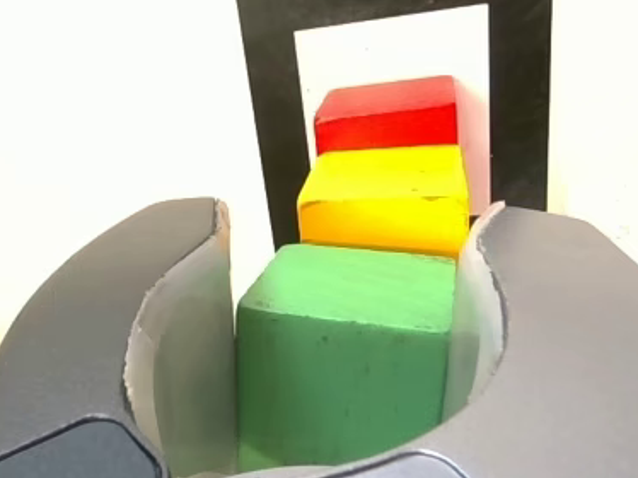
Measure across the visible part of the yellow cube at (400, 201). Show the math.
Physical size ≈ 3.9 cm
Opposite edges: (299, 201), (468, 201)
Size in pixels = 468 - 299 = 169 px
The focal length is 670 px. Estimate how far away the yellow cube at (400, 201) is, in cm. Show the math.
Depth = focal length * physical size / size in pixels = 670 * 3.9 / 169 = 15.5 cm
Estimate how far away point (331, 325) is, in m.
0.116
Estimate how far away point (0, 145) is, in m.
0.271
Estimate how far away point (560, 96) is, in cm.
20.9
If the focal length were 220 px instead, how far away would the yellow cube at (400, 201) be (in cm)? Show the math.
Depth = focal length * physical size / size in pixels = 220 * 3.9 / 169 = 5.1 cm
